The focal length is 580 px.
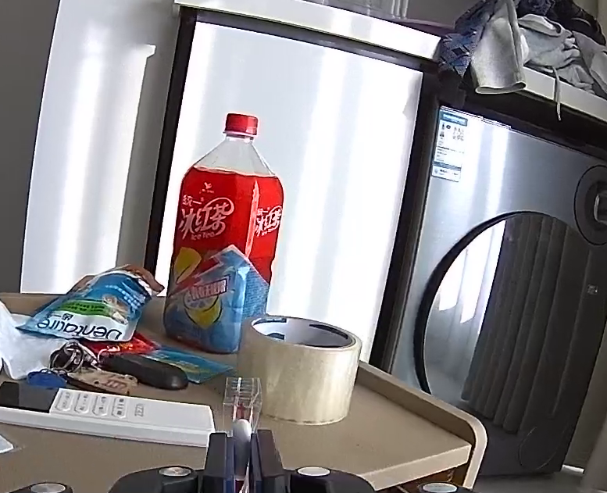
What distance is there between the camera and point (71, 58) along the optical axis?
3.491ft

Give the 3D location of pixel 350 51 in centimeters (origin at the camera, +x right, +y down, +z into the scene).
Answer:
(9.6, -37.5, 108.3)

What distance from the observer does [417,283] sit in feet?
3.713

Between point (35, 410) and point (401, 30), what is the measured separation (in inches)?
39.93

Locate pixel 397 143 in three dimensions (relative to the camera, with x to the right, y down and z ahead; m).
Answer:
(0.185, -0.203, 1.128)

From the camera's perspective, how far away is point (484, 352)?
1.199 meters

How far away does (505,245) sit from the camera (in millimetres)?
1171

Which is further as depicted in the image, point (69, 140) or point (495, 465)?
point (495, 465)

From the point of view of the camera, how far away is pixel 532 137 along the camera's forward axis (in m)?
1.156

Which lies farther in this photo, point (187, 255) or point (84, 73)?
point (84, 73)

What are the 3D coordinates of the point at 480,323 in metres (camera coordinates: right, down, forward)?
(0.373, 0.155, 1.183)

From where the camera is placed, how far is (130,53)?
1095 millimetres

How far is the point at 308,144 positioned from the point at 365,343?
417mm

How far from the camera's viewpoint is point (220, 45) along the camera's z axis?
3.372 feet

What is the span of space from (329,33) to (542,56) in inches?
19.07

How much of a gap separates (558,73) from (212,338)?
1077mm

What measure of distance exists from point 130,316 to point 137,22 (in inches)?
31.35

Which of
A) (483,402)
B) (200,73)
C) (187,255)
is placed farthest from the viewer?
(483,402)

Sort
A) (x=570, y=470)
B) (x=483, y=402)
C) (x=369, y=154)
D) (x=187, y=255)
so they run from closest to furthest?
(x=187, y=255) < (x=369, y=154) < (x=483, y=402) < (x=570, y=470)

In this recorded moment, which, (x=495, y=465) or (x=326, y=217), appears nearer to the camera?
(x=326, y=217)

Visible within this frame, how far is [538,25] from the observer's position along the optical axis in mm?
1138

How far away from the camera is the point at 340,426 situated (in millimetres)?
395

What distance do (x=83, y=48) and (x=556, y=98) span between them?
39.55 inches
